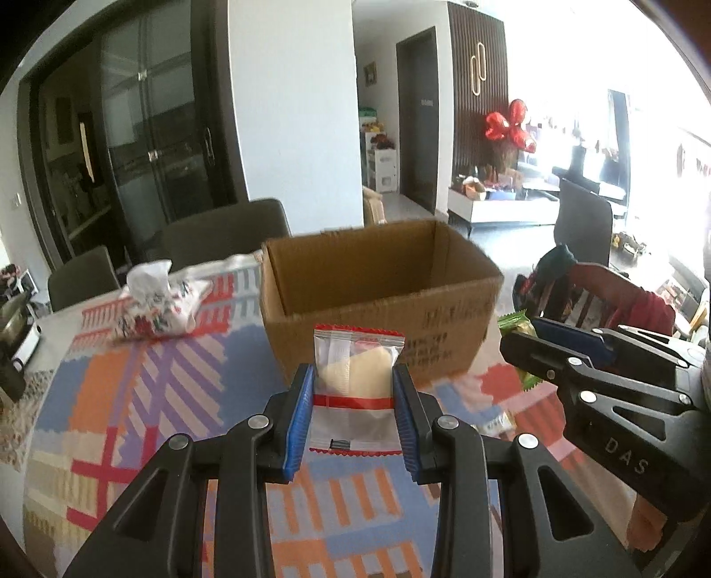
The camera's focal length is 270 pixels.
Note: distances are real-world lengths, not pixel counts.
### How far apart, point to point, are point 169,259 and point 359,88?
458.1 cm

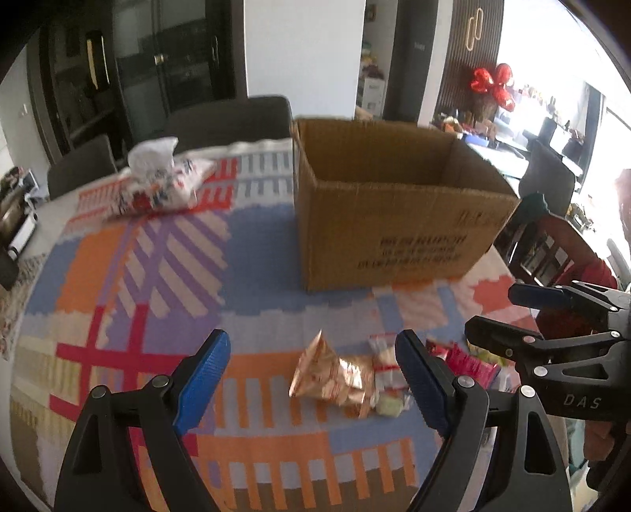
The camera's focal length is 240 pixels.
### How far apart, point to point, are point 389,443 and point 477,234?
23.0 cm

